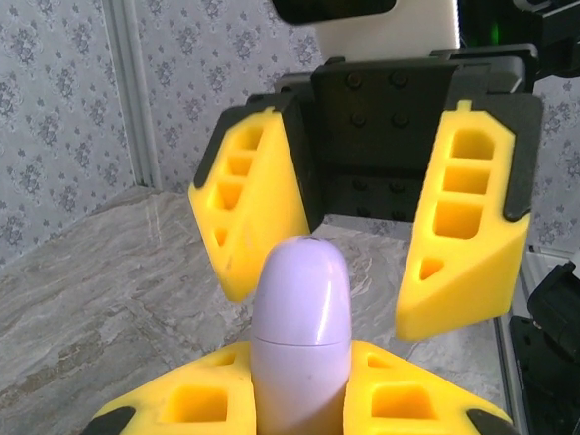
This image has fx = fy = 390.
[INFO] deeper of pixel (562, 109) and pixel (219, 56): Pixel (219, 56)
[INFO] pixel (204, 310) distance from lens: 53.1 cm
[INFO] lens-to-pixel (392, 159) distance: 15.4 cm
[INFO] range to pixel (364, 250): 67.1 cm
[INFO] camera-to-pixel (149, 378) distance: 43.5 cm
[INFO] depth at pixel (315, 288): 7.8 cm
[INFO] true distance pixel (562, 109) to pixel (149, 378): 69.5 cm
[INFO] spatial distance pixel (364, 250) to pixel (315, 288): 60.7 cm
